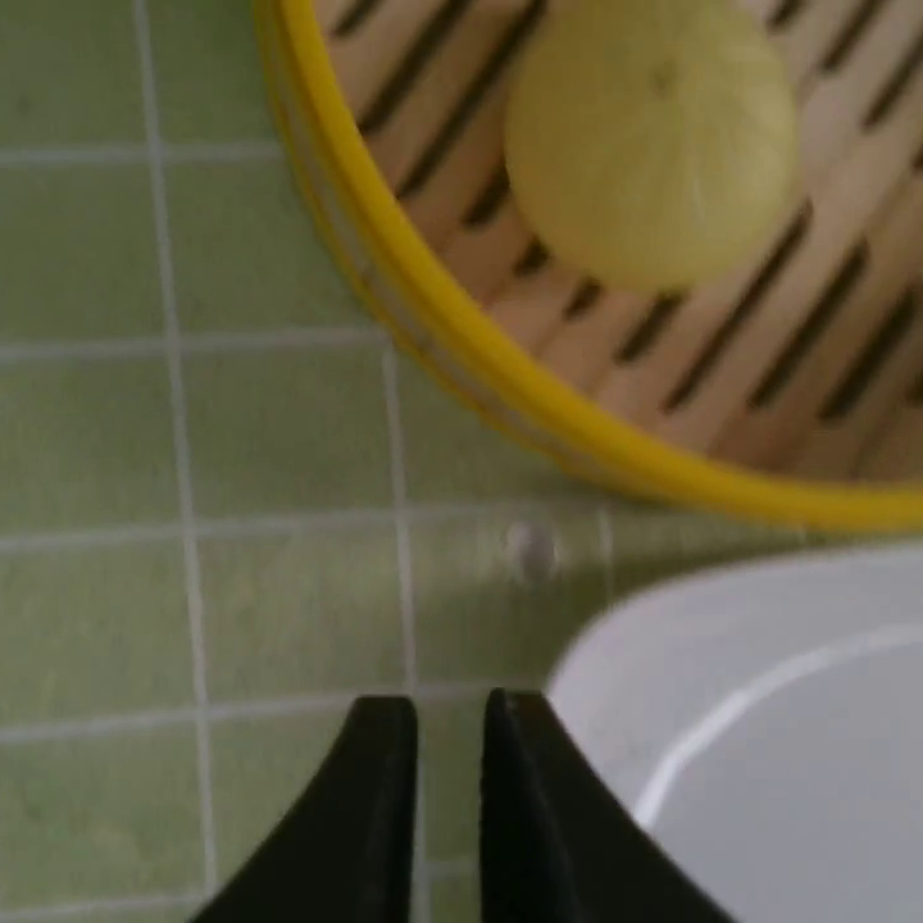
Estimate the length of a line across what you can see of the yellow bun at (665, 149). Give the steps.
Physical span: about 5.6 cm
Endpoints: (504, 149), (799, 149)
Span in pixels = 799 - 504 = 295 px
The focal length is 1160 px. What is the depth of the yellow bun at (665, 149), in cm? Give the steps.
Distance from the camera = focal length * physical span / span in pixels = 1160 * 5.6 / 295 = 22.0 cm
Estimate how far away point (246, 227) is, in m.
0.267
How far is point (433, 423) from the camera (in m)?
0.274
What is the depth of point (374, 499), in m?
0.272
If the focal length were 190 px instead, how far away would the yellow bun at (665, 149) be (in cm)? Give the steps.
Distance from the camera = focal length * physical span / span in pixels = 190 * 5.6 / 295 = 3.6 cm
